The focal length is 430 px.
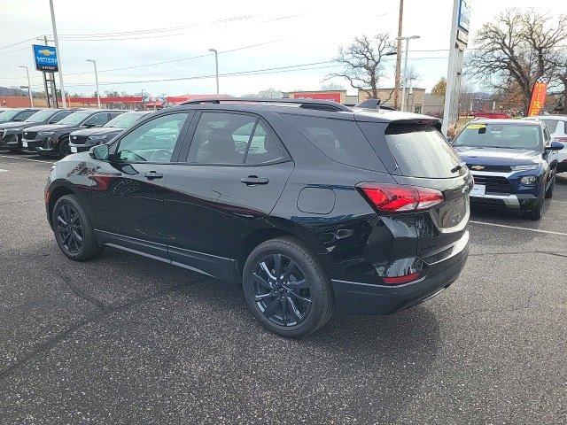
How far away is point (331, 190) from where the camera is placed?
2863mm

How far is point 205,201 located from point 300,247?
2.97ft

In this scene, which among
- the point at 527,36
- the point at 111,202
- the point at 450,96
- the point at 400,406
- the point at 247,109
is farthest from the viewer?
the point at 527,36

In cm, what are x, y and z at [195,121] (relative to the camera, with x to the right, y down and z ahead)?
(-74, -77, 365)

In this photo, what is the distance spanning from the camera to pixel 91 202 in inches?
169

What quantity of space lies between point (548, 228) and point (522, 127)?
2726mm

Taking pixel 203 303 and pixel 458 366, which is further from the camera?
pixel 203 303

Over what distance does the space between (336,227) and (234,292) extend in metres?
1.55

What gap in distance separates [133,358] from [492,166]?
5.89m

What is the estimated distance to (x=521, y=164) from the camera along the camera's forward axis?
21.7ft

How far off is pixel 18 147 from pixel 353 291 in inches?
634

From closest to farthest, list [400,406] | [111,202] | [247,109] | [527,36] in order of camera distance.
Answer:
[400,406], [247,109], [111,202], [527,36]

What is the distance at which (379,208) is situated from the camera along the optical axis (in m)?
2.72

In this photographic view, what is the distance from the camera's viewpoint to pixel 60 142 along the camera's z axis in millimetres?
13883

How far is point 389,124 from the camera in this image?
2.98 meters

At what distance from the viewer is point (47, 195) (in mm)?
4770

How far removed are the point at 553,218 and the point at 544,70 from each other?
41.1m

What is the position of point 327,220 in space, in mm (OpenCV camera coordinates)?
(288, 50, 2844)

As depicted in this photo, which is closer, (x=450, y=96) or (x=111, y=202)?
(x=111, y=202)

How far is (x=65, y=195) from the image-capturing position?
462cm

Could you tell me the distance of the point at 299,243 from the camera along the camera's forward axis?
3.03m

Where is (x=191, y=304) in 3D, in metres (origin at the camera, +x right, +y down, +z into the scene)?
(-0.79, 0.79, 3.72)
